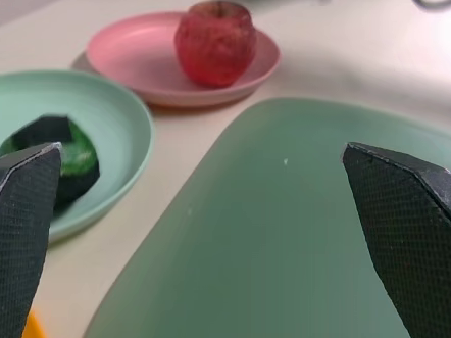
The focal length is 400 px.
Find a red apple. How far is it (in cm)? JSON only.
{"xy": [215, 42], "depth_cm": 34.2}
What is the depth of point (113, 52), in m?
0.425
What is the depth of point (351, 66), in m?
0.418
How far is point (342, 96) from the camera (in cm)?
36.7
